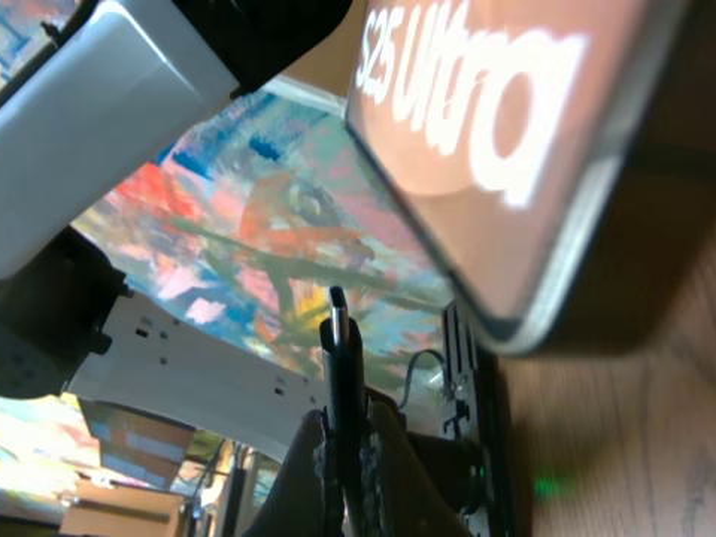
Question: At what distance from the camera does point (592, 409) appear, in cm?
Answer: 36.6 centimetres

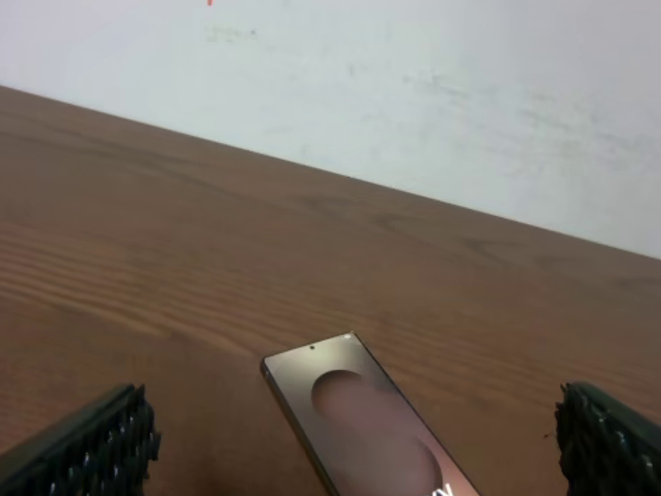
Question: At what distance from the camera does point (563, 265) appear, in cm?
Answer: 54.4 centimetres

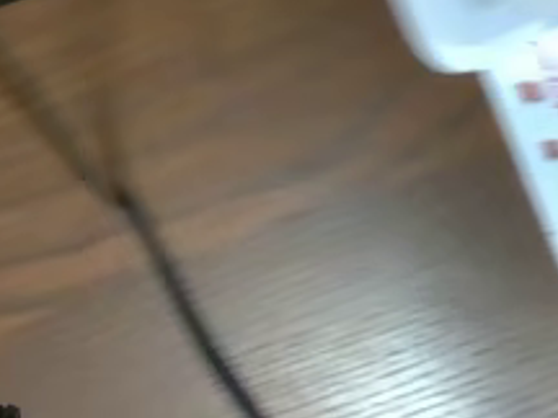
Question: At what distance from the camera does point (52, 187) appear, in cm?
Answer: 35.3 centimetres

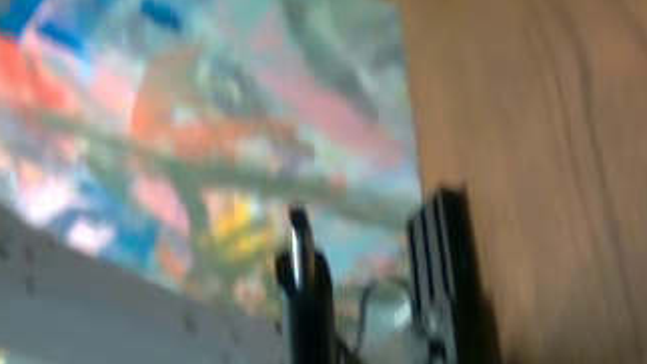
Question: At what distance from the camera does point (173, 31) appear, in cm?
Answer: 91.3 centimetres

